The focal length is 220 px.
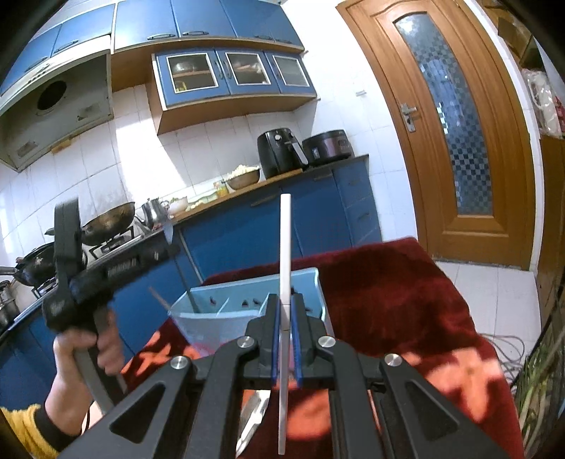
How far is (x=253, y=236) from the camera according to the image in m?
0.856

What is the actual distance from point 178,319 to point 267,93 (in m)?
1.296

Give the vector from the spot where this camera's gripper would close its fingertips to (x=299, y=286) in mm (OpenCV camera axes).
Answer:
(18, 10, 108)

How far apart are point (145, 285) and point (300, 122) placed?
5.233 ft

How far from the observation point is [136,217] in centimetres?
94.0

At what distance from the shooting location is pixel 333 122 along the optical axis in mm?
1357

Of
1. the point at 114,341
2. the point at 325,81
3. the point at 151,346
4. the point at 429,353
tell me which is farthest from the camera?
the point at 325,81

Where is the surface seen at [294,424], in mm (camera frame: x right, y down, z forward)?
(11, 174, 157)

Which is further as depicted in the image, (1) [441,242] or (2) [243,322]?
(1) [441,242]

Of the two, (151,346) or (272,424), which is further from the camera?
(151,346)

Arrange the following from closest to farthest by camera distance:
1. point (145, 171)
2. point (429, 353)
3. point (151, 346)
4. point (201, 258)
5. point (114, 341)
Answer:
point (114, 341) → point (429, 353) → point (151, 346) → point (201, 258) → point (145, 171)

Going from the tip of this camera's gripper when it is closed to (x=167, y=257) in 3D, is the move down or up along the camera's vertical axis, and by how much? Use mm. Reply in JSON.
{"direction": "up", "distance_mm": 22}

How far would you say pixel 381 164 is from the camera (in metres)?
1.259

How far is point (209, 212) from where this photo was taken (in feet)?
2.430

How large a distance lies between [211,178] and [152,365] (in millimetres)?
1140

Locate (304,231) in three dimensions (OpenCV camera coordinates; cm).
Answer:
(10.0, -6.6, 101.9)

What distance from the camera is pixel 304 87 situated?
1234 mm

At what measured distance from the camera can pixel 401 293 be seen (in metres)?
0.278

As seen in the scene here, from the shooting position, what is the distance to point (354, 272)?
1.278 ft

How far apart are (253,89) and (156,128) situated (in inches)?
23.32

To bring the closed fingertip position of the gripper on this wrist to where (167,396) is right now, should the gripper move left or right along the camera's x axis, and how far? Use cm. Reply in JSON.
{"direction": "left", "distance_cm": 3.7}

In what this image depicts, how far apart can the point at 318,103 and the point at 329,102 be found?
0.095m

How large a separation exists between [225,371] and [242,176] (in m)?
1.050

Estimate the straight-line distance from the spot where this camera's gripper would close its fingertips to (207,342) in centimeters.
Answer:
15.7

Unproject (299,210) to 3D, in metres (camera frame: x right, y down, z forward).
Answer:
(0.078, -0.160, 0.998)

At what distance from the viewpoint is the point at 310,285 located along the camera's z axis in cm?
23.1

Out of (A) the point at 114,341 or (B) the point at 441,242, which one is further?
(B) the point at 441,242
